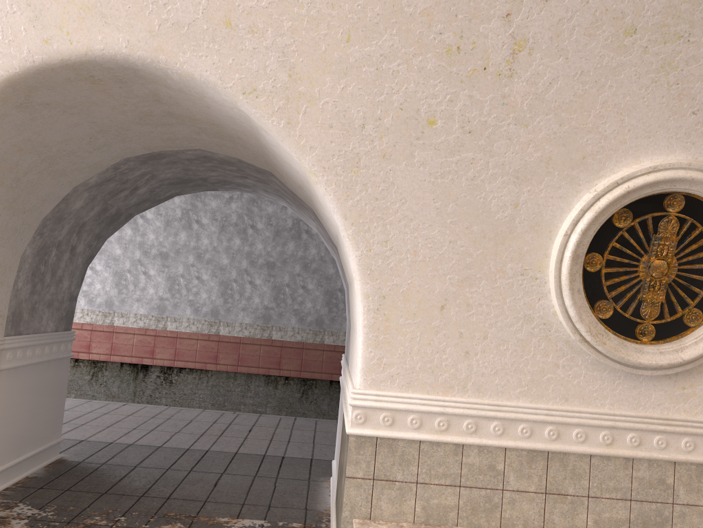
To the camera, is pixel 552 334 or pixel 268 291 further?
pixel 268 291

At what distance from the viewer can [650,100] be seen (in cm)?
313

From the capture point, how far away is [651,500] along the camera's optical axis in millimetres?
3534

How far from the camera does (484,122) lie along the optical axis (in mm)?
3206

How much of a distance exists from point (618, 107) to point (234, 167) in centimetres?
324

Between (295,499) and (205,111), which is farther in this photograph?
(295,499)

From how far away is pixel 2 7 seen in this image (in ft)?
9.73

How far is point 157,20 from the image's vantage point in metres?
2.98

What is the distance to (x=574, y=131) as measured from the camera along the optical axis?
10.6ft

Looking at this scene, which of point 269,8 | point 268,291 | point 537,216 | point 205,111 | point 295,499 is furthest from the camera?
point 268,291

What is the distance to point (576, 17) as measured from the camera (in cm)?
290

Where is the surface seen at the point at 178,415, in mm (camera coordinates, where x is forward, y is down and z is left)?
(8455, 2102, 2407)

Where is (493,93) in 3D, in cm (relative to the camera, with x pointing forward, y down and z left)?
(313, -88, -73)

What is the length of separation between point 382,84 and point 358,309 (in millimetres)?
1261

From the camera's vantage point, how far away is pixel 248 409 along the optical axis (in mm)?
11615

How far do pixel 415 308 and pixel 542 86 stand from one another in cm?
137

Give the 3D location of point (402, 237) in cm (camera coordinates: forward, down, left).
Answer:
(344, -15, -29)

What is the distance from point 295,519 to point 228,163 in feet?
9.72

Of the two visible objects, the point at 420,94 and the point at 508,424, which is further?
the point at 508,424

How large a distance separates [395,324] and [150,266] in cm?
892

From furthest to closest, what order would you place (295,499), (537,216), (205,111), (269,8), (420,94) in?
(295,499)
(205,111)
(537,216)
(420,94)
(269,8)

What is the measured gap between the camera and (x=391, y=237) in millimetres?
3442

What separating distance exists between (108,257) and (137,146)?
7414 millimetres
